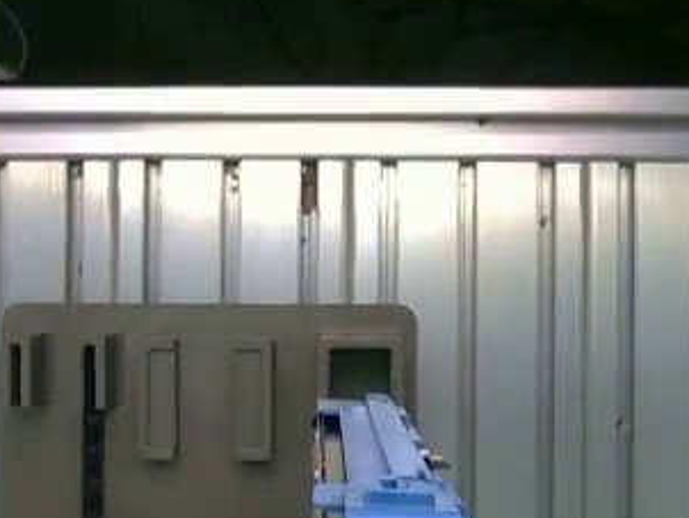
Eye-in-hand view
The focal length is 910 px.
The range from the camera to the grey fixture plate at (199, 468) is 45 cm.
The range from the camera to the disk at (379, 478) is 16 cm.
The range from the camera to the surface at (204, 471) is 45 cm.
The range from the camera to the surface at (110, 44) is 129 cm.
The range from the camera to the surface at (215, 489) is 45 cm.
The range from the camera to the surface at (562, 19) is 128 cm.
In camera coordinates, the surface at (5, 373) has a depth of 43 cm.
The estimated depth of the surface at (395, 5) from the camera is 128 cm.
